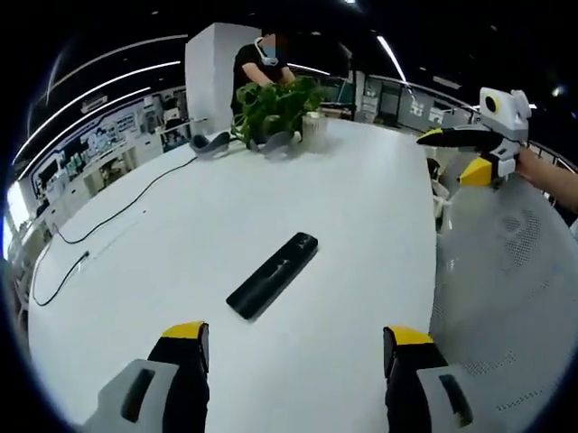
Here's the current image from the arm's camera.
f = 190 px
range offset the white table near (x=361, y=207) behind the remote control near (x=274, y=276):
13 cm.
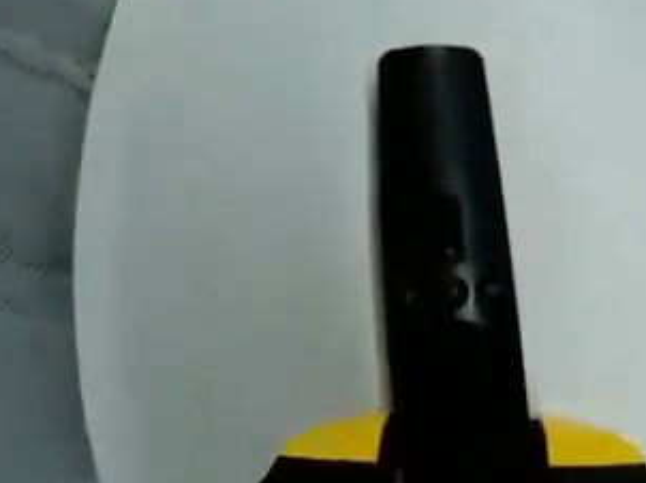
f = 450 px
range offset point (x=287, y=58) behind point (x=638, y=304):
7 cm.
